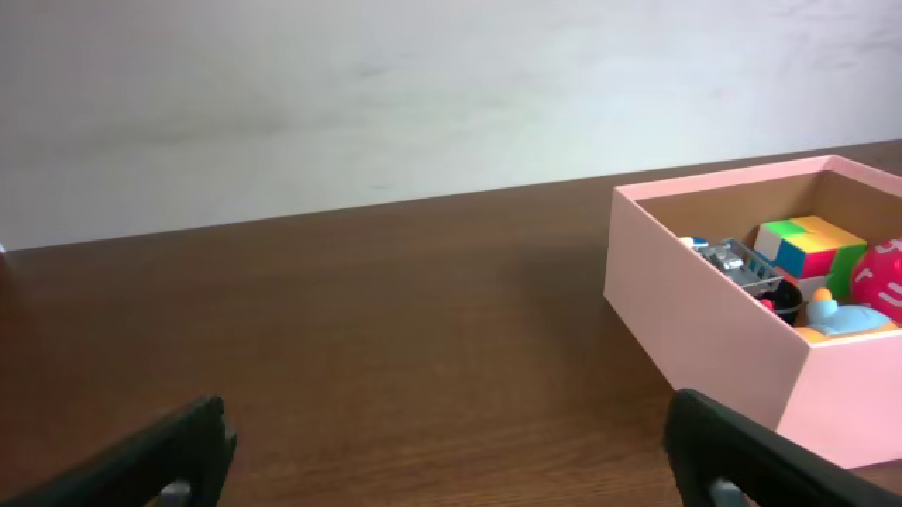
<question>Should the end effector go left or right so it's aligned with the ball?</question>
<answer>To reach the ball, the hand has to go right.</answer>
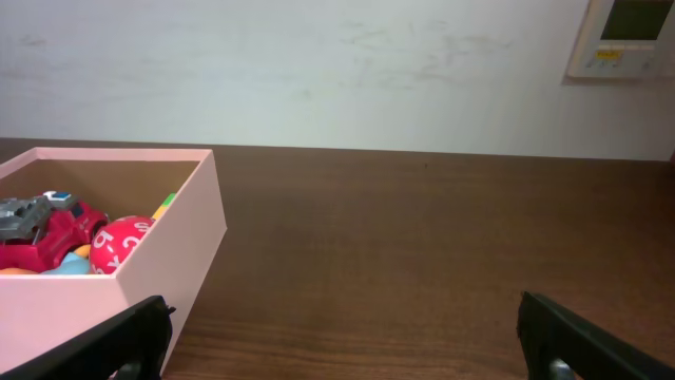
<question>Should the end effector go left or right so it's aligned with the red toy truck?</question>
<answer>To reach the red toy truck, the hand has to go left.</answer>
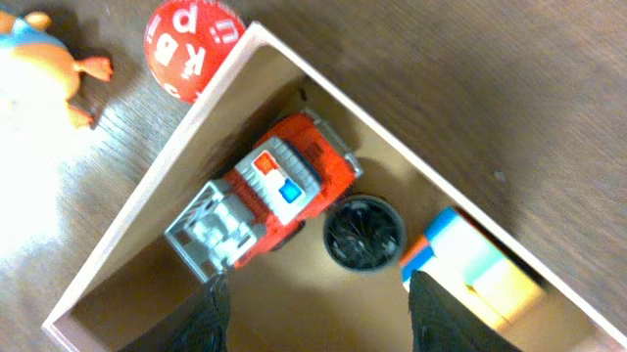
<question>Should the end effector go left or right so it's aligned with the ball?</question>
<answer>To reach the ball, the hand has to go left.</answer>
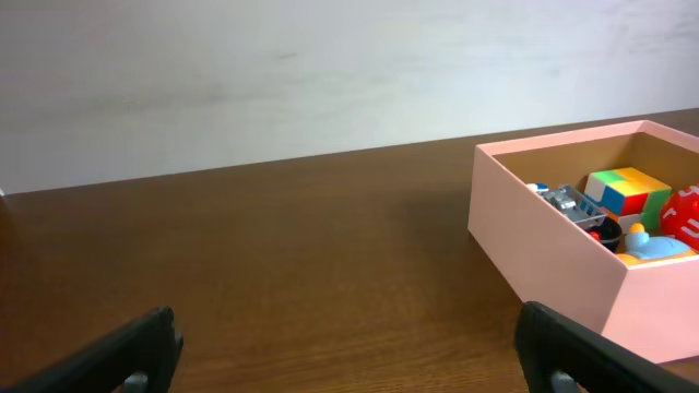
<question>Should the end effector go left or right so it's aligned with the multicoloured cube?</question>
<answer>To reach the multicoloured cube, the hand has to go right.</answer>
